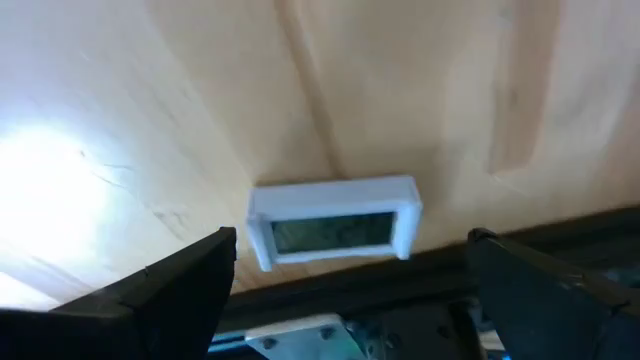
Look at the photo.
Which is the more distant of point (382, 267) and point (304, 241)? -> Point (382, 267) is deeper.
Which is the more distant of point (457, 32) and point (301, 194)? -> Point (301, 194) is deeper.
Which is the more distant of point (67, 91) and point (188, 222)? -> Point (188, 222) is deeper.
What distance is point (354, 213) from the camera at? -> That's 11.8 centimeters.
